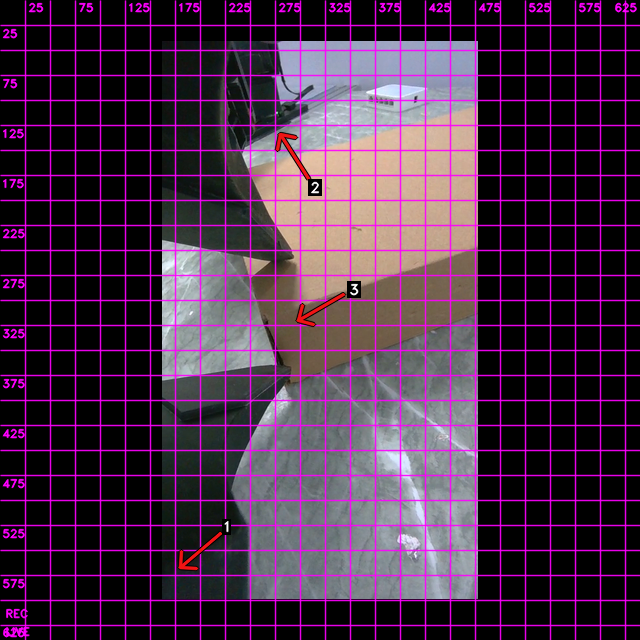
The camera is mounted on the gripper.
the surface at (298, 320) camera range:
131 millimetres
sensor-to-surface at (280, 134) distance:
523 millimetres
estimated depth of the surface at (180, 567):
30 millimetres
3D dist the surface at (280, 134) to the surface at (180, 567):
624 millimetres
